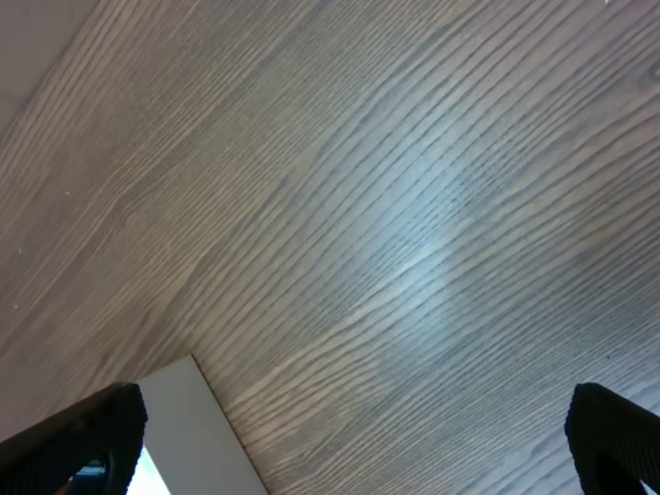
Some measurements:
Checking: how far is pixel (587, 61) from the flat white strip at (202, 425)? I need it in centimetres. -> 41.4 centimetres
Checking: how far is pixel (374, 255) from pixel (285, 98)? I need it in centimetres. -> 15.0 centimetres
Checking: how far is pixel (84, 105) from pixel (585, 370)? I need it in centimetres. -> 50.1 centimetres
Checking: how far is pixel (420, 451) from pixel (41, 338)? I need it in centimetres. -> 41.5 centimetres
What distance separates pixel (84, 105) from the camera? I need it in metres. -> 0.448 metres
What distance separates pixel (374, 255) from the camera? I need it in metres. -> 0.357 metres
